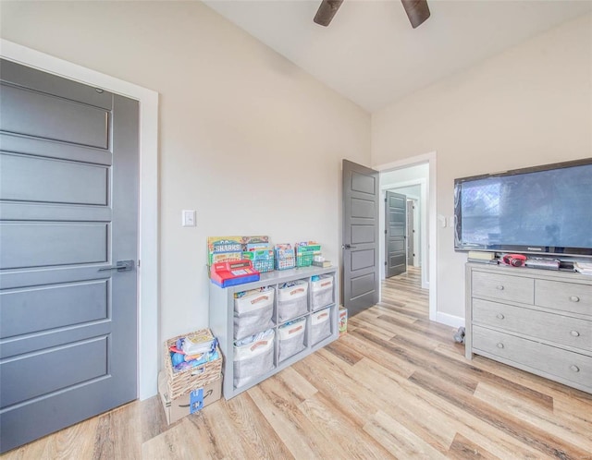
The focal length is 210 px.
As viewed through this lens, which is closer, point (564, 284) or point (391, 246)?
point (564, 284)

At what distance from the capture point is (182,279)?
1.57 meters

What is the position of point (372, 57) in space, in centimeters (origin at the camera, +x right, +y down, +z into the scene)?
(79, -178, 216)

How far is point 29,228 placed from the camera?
1085mm

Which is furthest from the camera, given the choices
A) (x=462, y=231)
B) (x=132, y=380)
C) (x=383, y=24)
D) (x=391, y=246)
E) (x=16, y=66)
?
(x=391, y=246)

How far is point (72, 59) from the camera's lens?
3.93 ft

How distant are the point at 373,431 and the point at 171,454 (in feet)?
3.48

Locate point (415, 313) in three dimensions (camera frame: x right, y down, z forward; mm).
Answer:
(1586, 1108, 2771)

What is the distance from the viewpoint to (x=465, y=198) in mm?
2086

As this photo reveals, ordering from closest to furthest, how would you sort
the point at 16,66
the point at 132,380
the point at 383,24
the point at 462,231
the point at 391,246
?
the point at 16,66, the point at 132,380, the point at 383,24, the point at 462,231, the point at 391,246

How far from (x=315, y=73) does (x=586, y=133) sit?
246cm

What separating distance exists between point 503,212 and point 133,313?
302cm

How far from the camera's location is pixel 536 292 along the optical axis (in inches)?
59.7

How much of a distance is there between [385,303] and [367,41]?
3.21 meters

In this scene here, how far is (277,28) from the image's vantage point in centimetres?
185

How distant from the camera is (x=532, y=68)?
1.93m

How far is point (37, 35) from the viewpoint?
3.67ft

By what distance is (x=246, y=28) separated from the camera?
1854 millimetres

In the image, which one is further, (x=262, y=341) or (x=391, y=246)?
(x=391, y=246)

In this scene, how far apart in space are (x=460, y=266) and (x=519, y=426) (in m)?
1.47

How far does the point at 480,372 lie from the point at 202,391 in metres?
2.07

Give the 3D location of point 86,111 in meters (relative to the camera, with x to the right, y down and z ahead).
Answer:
(-1.22, -0.69, 1.22)
